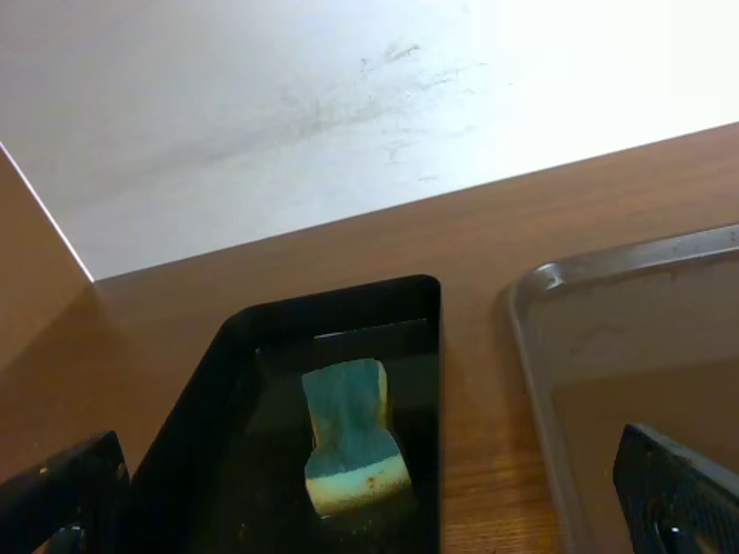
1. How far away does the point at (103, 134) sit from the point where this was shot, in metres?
~0.619 m
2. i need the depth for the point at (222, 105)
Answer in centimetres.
~58.4 cm
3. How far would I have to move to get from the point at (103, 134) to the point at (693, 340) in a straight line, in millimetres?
~653 mm
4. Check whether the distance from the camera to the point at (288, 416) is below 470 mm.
Yes
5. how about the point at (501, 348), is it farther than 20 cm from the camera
Yes
